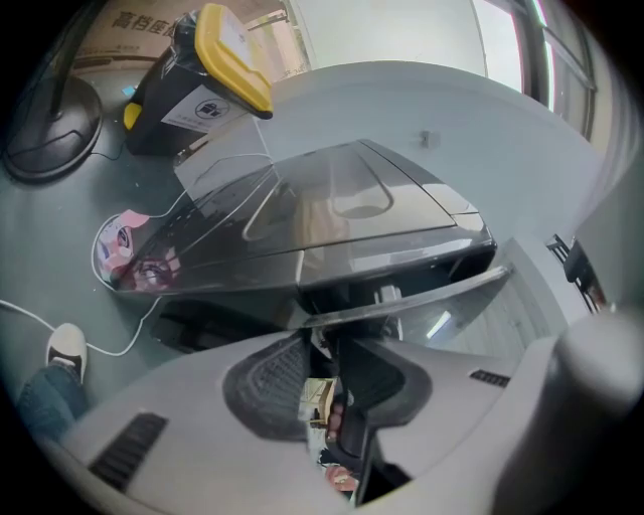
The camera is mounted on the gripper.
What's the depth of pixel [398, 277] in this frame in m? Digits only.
0.092

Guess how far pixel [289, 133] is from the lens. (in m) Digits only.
0.565

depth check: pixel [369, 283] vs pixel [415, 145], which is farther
pixel [415, 145]

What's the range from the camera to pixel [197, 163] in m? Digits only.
0.479

